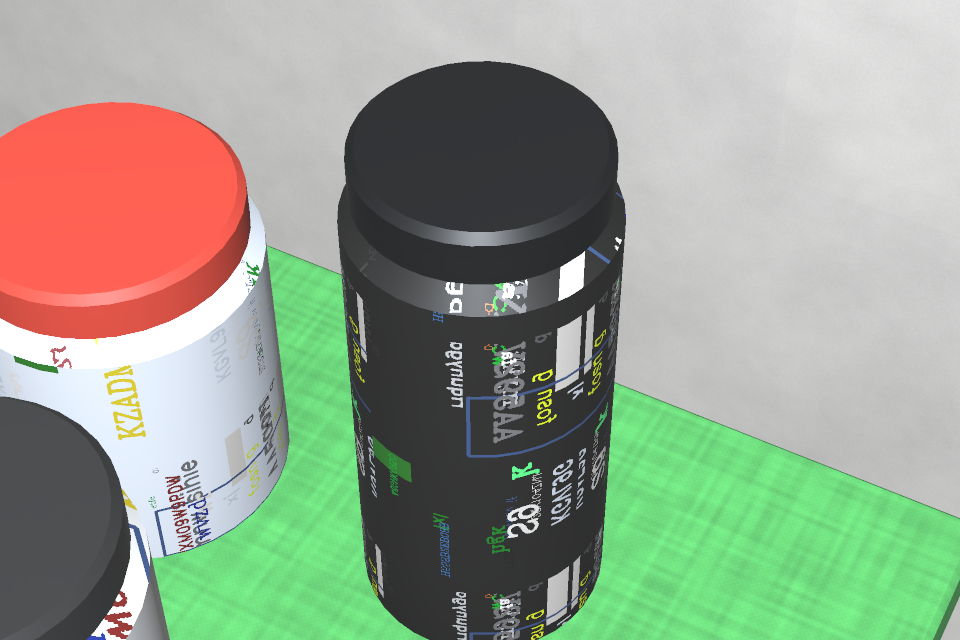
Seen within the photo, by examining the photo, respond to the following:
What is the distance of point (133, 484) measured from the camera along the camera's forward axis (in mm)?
479

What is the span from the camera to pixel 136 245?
44.7 centimetres

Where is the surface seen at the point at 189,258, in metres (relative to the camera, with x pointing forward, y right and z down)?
(0.444, -0.068, -0.014)

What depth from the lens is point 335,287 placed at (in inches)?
22.78

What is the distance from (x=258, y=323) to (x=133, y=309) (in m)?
0.043

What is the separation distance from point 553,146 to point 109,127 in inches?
5.24

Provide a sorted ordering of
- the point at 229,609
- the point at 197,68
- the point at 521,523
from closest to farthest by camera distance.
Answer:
the point at 521,523, the point at 229,609, the point at 197,68

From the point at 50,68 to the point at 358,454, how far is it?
50.8 centimetres

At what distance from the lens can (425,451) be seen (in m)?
0.428

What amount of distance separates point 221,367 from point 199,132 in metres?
0.059

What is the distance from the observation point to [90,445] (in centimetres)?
37.6

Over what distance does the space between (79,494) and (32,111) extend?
0.609m

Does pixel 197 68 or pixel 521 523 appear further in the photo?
pixel 197 68

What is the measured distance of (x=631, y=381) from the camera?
0.854 m

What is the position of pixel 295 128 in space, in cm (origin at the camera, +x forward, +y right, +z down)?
(85.1, -8.3, -8.6)

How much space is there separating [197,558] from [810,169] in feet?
1.027

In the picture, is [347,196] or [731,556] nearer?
[347,196]

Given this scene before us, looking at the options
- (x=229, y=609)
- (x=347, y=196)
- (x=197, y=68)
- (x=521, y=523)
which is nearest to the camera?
(x=347, y=196)

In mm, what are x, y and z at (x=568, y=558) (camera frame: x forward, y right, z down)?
(467, 22, 59)

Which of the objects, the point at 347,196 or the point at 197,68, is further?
the point at 197,68

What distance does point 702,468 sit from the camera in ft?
1.739

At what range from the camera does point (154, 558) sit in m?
0.510

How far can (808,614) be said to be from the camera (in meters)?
0.497
